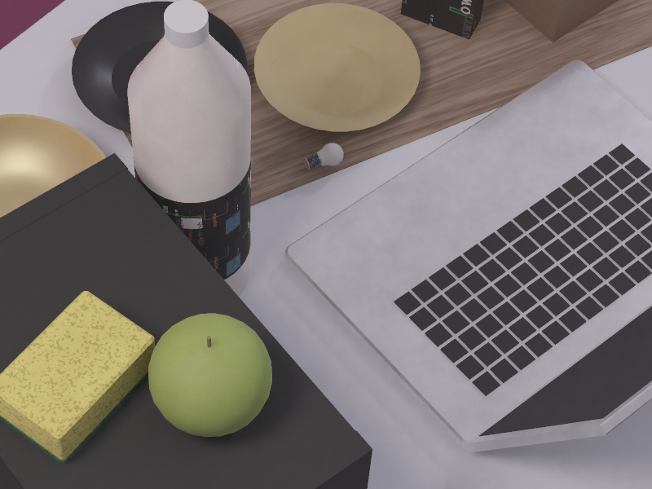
measured distance the bottle seen at [196, 138] to the laptop seen at [508, 268]: 0.3 metres
depth to the laptop seen at [508, 268]: 1.4 metres
camera-to-bottle seen at [196, 138] distance: 1.2 metres
